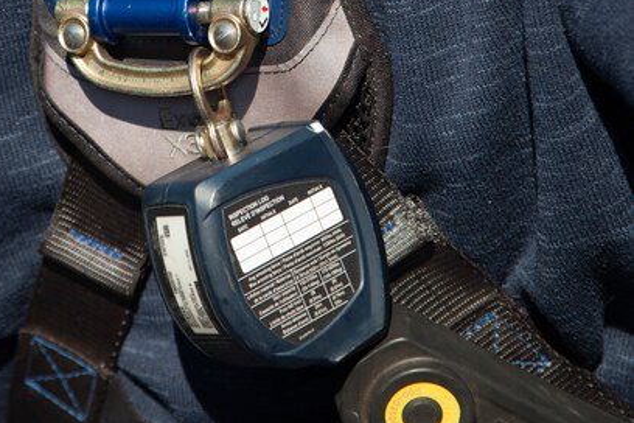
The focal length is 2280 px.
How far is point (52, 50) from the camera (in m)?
1.115
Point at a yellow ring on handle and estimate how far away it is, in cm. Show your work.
Position in the image: (409, 397)
Edges: (384, 419), (460, 411)
Apparent size = √((460 − 384)² + (419 − 411)²) = 76 px
Actual size ≈ 3.7 cm
Depth = focal length × actual size ÷ apparent size = 2280 × 3.7 ÷ 76 = 111.0 cm
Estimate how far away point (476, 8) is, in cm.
103.6
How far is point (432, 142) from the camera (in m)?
1.066
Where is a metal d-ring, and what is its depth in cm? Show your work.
Position in the image: (149, 70)
Edges: (62, 48), (249, 61)
Apparent size = √((249 − 62)² + (61 − 48)²) = 187 px
Actual size ≈ 8.9 cm
Depth = focal length × actual size ÷ apparent size = 2280 × 8.9 ÷ 187 = 108.5 cm
